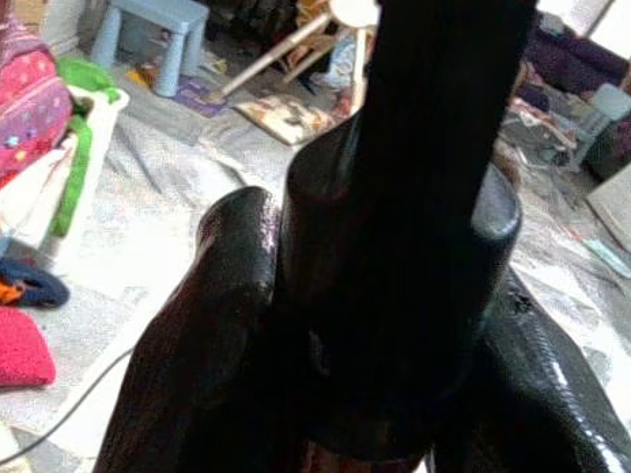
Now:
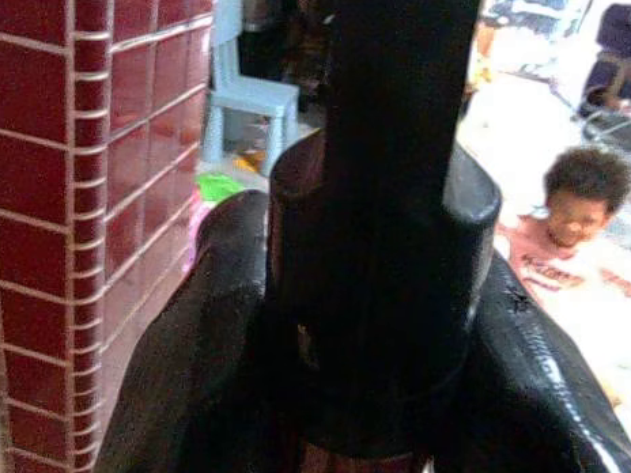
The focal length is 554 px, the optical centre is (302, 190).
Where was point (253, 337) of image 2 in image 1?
on the gripper
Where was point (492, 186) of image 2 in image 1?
on the gripper
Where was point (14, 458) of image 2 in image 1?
out of view
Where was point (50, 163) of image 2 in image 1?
out of view
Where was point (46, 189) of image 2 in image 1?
out of view
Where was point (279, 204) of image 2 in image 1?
on the gripper
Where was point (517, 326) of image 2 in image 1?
on the gripper
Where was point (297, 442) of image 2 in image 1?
on the gripper
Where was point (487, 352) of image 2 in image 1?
on the gripper
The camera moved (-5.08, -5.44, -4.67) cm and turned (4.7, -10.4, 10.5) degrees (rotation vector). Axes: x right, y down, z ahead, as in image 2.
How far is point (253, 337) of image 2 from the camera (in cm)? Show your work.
Same point in image 1: it moves with the camera, so can't triangulate
Depth by eye ≈ 6.2 cm
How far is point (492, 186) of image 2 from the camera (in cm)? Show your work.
Same point in image 1: it moves with the camera, so can't triangulate
Depth by eye ≈ 5.9 cm
